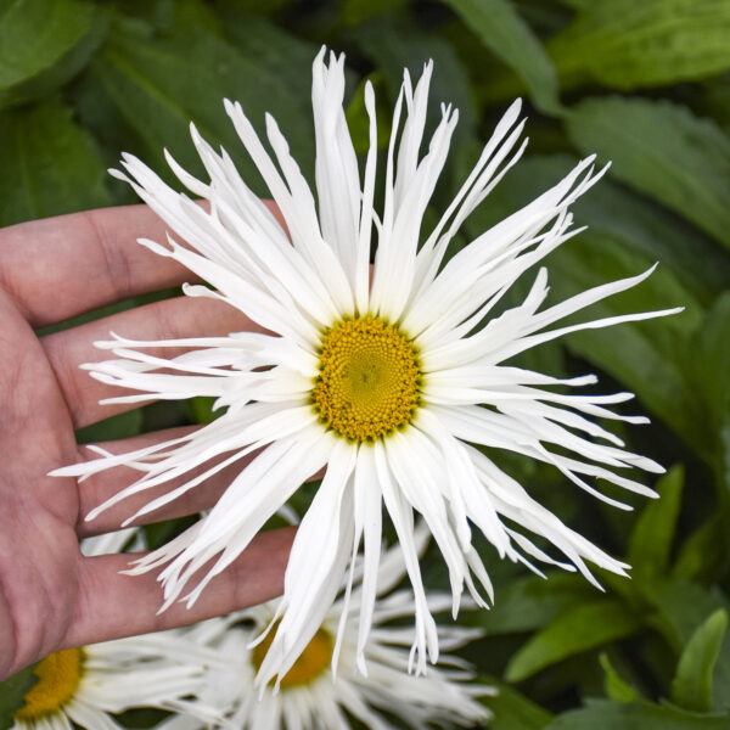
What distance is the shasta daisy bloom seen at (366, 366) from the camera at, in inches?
about 12.1 in
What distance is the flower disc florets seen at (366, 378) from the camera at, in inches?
about 11.9 in
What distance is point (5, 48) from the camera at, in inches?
about 13.2 in
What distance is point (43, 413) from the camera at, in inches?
about 12.3 in
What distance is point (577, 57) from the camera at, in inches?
about 16.8 in
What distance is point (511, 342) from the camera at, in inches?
about 11.7 in
